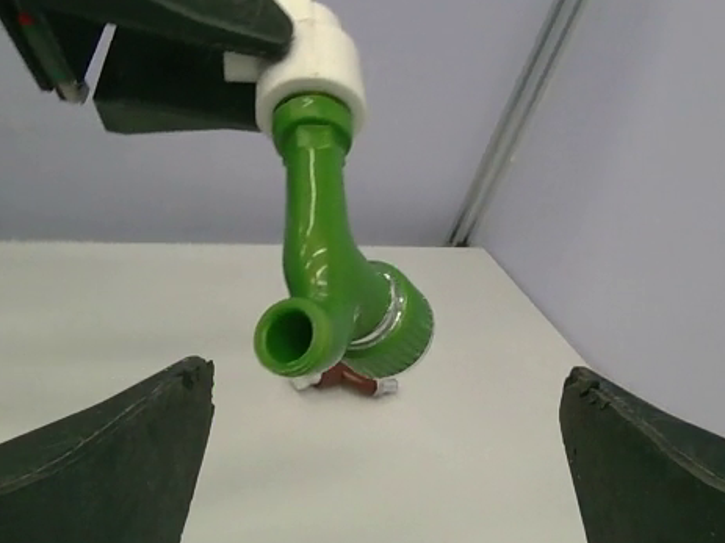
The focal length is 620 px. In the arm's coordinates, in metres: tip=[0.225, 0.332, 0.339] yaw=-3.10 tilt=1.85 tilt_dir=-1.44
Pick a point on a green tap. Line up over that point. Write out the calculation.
Green tap: pixel (321, 265)
Spot straight below the gripper: below the image
Offset right in the image ≈ -0.020 m
Offset up in the image ≈ 0.039 m
Image right, in the arm's axes = (cos(yaw), sin(yaw)) = (cos(-3.10), sin(-3.10)) = (-0.999, -0.042)
Image up, in the arm's axes = (-sin(yaw), cos(yaw)) = (0.042, -0.999)
Move = offset right · image right + offset up · image up = -0.020 · (-0.999, -0.042) + 0.039 · (0.042, -0.999) = (0.022, -0.038) m
New position = tip + move = (0.225, 0.332) + (0.022, -0.038) = (0.247, 0.294) m
Length of the move = √(0.022² + (-0.038)²) = 0.044 m
Lined up already (within 0.02 m)? 0.044 ≥ 0.02, so no
